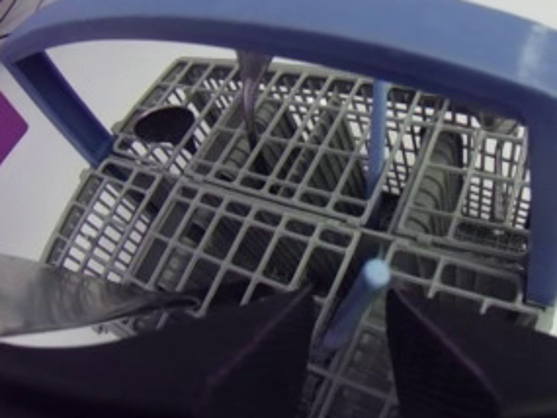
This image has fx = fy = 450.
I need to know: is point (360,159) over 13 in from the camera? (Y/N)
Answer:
N
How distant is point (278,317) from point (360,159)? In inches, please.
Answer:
4 in
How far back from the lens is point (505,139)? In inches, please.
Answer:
6 in
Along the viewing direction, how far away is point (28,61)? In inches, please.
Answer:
6 in
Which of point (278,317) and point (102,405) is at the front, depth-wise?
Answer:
point (102,405)
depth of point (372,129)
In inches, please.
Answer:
6 in
